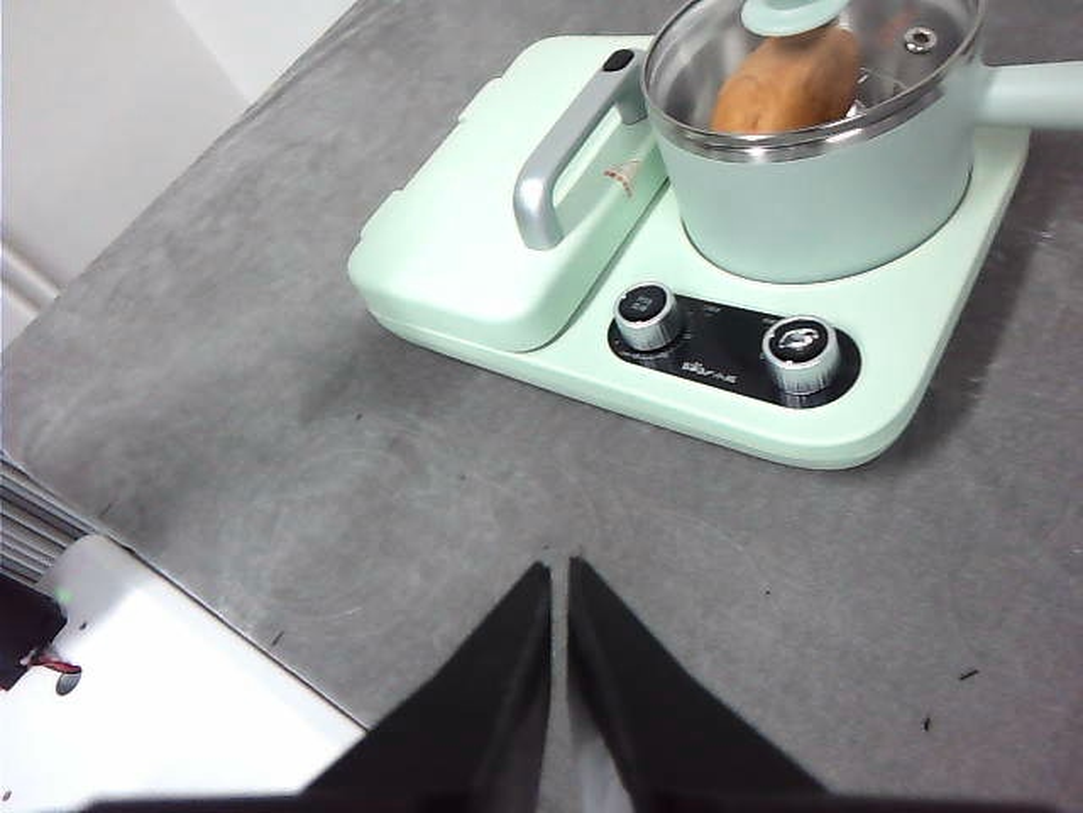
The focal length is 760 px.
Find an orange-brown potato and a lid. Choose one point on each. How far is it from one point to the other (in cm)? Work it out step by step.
Orange-brown potato: pixel (796, 83), depth ≈ 36.0 cm
Lid: pixel (911, 41), depth ≈ 35.2 cm
Offset across the image ≈ 5.3 cm
Depth offset = 36.0 - 35.2 = 0.8 cm
Distance = √(offset across the image² + depth offset²) = √(5.3² + 0.8²) = 5.4 cm
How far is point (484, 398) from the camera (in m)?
0.503
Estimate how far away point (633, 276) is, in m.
0.441
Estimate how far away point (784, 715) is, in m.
0.331
